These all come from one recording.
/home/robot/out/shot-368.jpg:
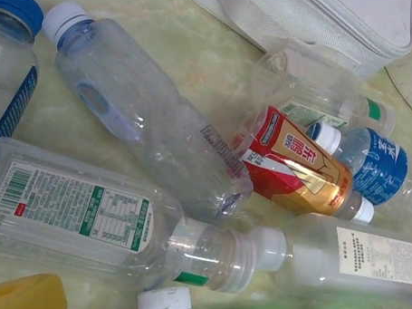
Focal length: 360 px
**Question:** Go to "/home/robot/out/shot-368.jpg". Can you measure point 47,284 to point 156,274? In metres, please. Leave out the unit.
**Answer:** 0.111

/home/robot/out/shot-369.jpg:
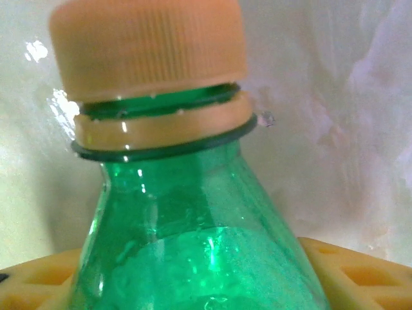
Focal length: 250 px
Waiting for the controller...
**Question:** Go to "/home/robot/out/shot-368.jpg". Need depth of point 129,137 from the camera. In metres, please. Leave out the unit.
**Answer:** 0.240

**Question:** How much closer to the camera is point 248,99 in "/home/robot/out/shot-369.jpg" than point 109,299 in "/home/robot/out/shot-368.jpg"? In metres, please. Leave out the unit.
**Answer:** 0.152

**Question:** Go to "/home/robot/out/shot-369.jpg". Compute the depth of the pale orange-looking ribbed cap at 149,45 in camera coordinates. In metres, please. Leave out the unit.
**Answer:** 0.056

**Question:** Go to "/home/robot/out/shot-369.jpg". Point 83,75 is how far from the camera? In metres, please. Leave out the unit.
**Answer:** 0.060

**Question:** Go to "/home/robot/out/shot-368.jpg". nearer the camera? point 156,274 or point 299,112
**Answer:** point 156,274

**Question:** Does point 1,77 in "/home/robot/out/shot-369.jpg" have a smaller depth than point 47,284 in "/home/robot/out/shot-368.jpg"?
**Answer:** yes

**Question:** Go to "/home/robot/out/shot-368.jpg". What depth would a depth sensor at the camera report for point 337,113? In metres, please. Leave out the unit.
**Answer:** 0.321

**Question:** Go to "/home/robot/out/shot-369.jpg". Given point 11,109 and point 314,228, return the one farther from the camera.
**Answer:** point 314,228

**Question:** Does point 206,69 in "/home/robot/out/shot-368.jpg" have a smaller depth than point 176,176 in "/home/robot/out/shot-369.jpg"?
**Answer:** no

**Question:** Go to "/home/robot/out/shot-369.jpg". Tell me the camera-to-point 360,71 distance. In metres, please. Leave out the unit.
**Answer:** 0.079

